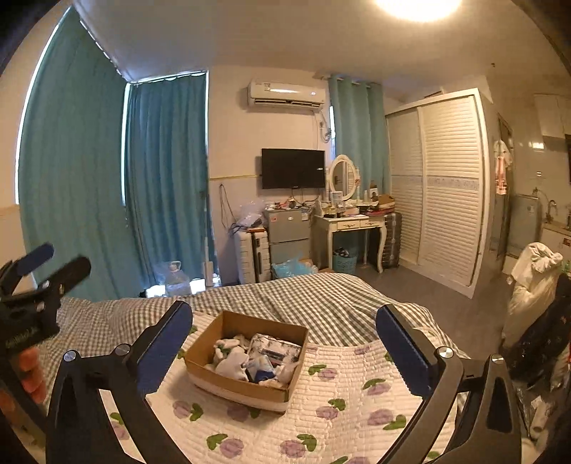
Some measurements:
From where this photo was taken, how far away is the point at column 221, row 247? Tell me briefly.

Roughly 8 ft.

So how far is the point at column 365, row 233 from the point at column 139, row 292? Tell me briefly.

Around 9 ft, point to point.

Depth of the point at column 365, row 233 from the viewer? Tell me briefly.

Approximately 9 ft.

Can you tell how far the point at column 139, row 292 is from the camera? Tell me briefly.

Looks like 6 ft.

How far is the point at column 314, row 106 from where the picture was taken? Tell me briefly.

Around 7 ft.

How far back from the lens is the point at column 161, row 281? Tell me briefly.

7 ft from the camera.

